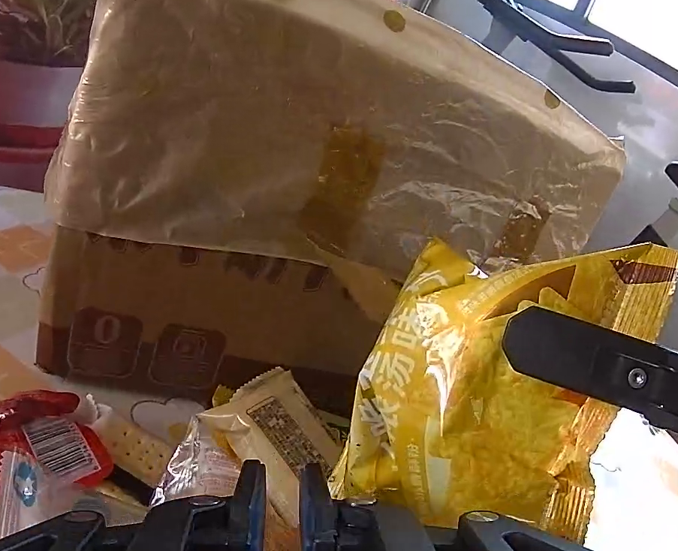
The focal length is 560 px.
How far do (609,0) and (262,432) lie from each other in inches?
70.99

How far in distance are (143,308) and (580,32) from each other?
1.67 metres

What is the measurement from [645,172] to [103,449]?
4.917 feet

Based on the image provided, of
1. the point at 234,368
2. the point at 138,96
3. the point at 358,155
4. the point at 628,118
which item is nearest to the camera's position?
the point at 138,96

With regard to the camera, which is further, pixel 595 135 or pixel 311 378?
pixel 311 378

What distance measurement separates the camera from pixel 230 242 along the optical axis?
0.27 metres

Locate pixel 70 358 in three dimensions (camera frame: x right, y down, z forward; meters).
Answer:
(-0.148, 0.044, 0.283)

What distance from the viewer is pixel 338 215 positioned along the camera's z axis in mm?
278

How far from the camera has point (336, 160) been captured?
26.4 centimetres

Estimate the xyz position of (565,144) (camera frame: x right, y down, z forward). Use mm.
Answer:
(127, -76, 293)

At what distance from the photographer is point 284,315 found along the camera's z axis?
30.7cm

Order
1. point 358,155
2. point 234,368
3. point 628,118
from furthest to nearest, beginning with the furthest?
point 628,118 → point 234,368 → point 358,155

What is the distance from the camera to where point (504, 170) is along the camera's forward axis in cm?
29.3

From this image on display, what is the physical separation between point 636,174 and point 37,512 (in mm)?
1546

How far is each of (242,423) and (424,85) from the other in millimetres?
184

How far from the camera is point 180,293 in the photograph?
28.2 cm

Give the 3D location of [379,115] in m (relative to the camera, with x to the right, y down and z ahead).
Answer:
(0.020, -0.075, 0.257)

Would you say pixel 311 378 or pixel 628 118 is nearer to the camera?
pixel 311 378

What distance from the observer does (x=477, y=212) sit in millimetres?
303

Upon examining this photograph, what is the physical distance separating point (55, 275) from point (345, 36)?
0.18 m

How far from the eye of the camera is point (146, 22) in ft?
0.68

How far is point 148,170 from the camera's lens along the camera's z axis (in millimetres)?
241
